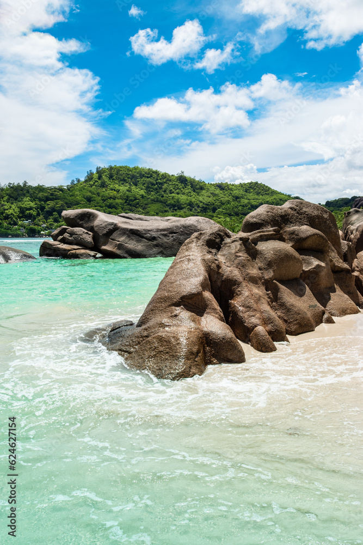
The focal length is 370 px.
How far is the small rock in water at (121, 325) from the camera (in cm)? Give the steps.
Edges: (109, 330), (133, 322)
True size ~ 37.5 cm
Apparent size = sqrt((133 - 109)**2 + (330 - 322)**2) = 25 px
Depth = focal length * true size / apparent size = 370 * 37.5 / 25 = 555.0 cm
